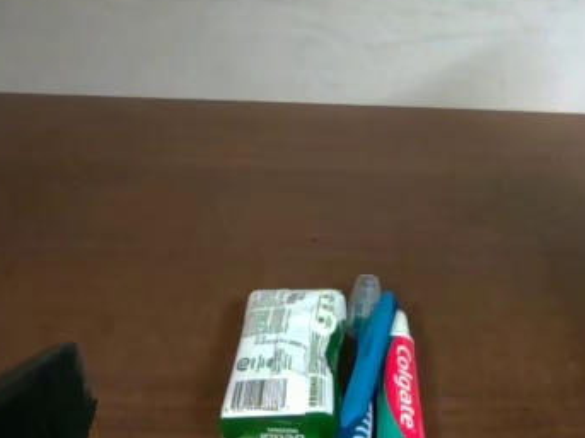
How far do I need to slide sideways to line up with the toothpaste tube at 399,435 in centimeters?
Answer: right by 1.7
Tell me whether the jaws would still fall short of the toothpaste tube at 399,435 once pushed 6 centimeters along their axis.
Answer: Yes.
